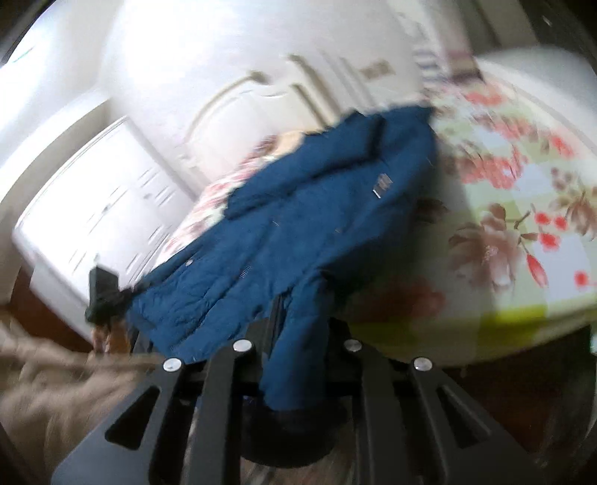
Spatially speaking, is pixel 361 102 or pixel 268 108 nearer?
pixel 361 102

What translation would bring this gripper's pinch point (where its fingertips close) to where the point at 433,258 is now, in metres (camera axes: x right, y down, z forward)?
(0.119, -0.025, 0.050)

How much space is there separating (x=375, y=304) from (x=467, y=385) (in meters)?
0.107

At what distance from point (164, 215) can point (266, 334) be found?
105.06 inches

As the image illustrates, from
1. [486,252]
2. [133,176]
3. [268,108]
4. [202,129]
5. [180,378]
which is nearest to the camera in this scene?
[180,378]

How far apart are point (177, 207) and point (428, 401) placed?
280.7cm

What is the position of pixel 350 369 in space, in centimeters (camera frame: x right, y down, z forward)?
(1.9, 4.3, 7.0)

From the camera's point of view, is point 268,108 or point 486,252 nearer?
point 486,252

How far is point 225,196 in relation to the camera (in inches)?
29.67

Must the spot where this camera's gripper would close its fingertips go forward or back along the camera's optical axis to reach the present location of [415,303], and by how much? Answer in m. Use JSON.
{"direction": "forward", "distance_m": 0.034}

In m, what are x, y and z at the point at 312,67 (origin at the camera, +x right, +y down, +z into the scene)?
(0.092, -1.058, 1.068)

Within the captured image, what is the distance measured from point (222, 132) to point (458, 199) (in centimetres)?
185.3

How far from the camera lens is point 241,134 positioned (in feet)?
5.269

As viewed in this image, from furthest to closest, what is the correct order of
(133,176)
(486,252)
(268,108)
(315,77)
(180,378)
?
1. (133,176)
2. (268,108)
3. (315,77)
4. (486,252)
5. (180,378)

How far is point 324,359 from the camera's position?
0.075 m

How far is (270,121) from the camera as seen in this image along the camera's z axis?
143.8cm

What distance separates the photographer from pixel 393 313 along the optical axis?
170 millimetres

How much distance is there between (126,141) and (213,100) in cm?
145.9

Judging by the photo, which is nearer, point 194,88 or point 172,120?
point 194,88

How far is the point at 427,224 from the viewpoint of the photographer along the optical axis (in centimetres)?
20.8

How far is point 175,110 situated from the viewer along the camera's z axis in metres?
1.635

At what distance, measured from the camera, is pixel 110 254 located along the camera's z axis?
5.812ft

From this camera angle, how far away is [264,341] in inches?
3.35

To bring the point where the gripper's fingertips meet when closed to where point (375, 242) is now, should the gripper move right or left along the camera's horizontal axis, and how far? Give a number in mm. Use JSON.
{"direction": "right", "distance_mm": 44}

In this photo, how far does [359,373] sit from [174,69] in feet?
7.169

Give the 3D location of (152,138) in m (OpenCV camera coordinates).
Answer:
(-1.638, -1.214, 2.025)

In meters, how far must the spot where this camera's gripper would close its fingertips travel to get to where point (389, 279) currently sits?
0.105
